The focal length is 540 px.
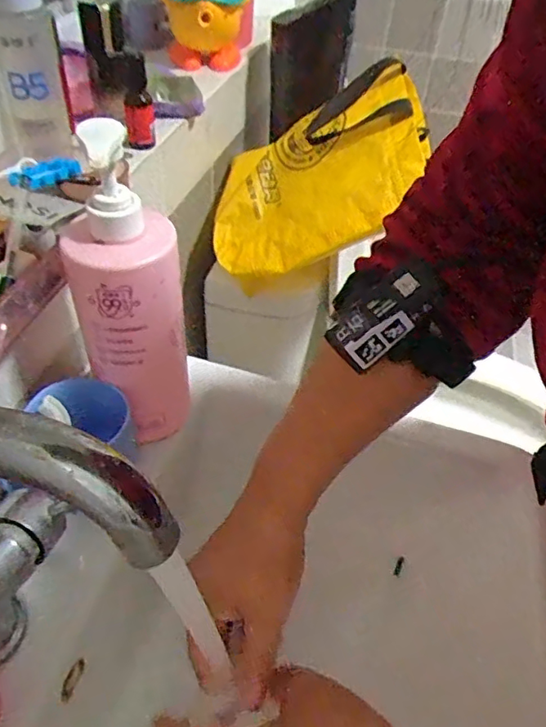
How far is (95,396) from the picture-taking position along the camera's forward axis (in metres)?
0.44

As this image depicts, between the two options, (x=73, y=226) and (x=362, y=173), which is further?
(x=362, y=173)

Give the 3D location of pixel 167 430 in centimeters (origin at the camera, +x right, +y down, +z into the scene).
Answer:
(-9.3, 5.9, 48.1)

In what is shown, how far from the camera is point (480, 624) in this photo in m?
0.45

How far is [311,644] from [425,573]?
0.382 feet

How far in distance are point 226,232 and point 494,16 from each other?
1.38 meters

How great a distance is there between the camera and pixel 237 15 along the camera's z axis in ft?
2.38

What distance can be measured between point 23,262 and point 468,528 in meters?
0.43

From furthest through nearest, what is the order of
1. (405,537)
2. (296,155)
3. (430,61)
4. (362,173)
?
1. (430,61)
2. (296,155)
3. (362,173)
4. (405,537)

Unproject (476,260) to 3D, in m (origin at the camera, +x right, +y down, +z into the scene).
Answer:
(0.112, -0.057, 0.299)

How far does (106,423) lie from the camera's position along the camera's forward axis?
0.44m

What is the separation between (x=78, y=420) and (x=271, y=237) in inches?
13.18

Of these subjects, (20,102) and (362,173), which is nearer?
(20,102)

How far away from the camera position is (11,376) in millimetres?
434

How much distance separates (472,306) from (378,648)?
30.4 centimetres

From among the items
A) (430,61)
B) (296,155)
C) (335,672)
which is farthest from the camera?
(430,61)

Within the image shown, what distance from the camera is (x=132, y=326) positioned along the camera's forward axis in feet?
1.28

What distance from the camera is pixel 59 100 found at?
501 millimetres

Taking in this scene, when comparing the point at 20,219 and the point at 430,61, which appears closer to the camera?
the point at 20,219

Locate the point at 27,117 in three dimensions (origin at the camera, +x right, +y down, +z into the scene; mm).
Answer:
(-225, -226, 498)

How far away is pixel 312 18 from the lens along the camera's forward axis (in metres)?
0.75

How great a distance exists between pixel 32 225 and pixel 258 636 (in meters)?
0.33

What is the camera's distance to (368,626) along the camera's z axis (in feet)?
1.52
